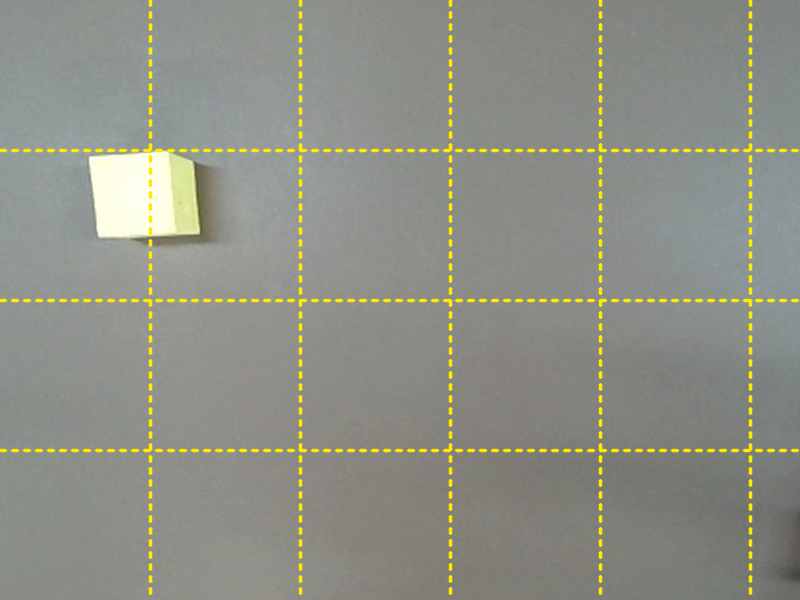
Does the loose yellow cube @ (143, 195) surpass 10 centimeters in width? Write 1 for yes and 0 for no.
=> 0
